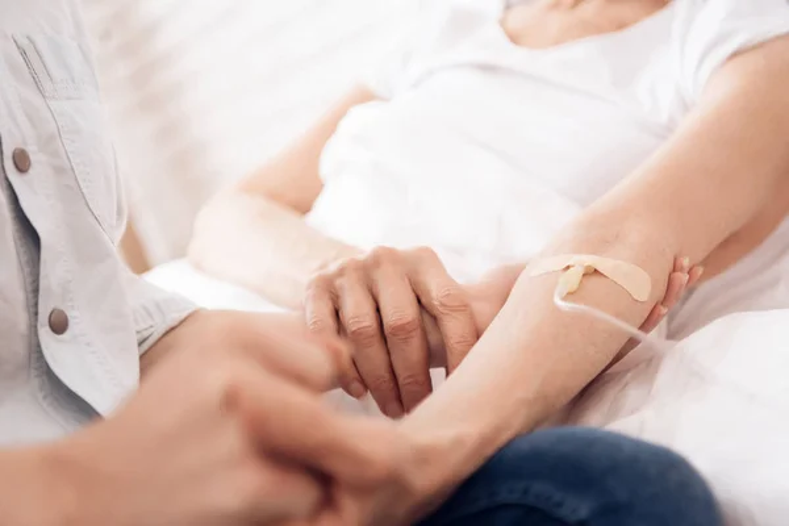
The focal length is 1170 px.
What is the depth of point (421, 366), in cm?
76.4
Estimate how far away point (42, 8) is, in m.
0.764
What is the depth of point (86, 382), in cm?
69.6
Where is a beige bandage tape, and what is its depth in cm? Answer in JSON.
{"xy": [592, 264], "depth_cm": 73.4}
